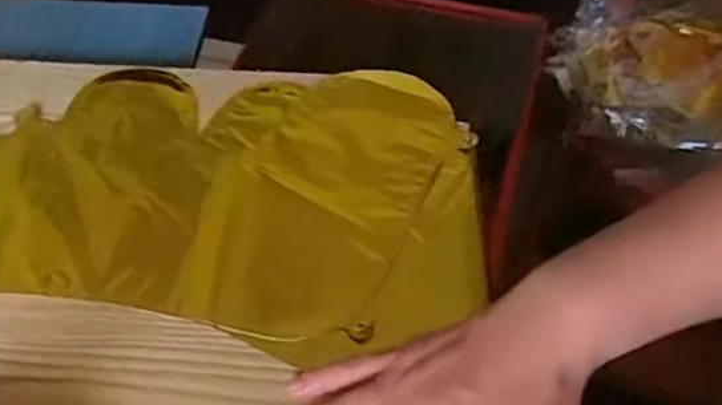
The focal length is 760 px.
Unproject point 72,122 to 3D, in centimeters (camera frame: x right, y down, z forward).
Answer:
(-20.0, -5.5, 51.2)

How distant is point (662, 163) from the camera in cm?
81.2

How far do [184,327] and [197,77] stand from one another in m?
0.209

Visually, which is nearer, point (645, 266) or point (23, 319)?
point (645, 266)

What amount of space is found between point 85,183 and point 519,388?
298mm

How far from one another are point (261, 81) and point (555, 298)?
0.277m

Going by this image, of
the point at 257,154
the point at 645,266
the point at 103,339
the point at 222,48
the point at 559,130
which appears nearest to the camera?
the point at 645,266

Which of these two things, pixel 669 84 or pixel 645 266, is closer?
pixel 645 266

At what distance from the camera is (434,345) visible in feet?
1.255

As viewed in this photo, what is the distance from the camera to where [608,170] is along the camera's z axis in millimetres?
819

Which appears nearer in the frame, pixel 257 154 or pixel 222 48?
pixel 257 154

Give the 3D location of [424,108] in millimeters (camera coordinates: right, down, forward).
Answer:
(43, -67, 539)

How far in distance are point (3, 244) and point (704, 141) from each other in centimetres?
68.7

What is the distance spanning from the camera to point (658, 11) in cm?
96.3

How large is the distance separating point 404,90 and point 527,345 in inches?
9.50

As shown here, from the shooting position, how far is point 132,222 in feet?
1.555

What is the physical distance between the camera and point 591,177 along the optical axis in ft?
2.704

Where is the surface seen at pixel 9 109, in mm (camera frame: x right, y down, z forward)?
(-254, -67, 531)

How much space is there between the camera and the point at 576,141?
82.0 centimetres

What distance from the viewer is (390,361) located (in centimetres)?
39.6

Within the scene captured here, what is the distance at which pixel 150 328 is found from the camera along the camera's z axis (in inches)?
16.80

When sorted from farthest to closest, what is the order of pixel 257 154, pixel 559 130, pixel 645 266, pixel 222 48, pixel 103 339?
pixel 222 48 → pixel 559 130 → pixel 257 154 → pixel 103 339 → pixel 645 266

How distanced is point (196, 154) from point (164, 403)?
0.170 m
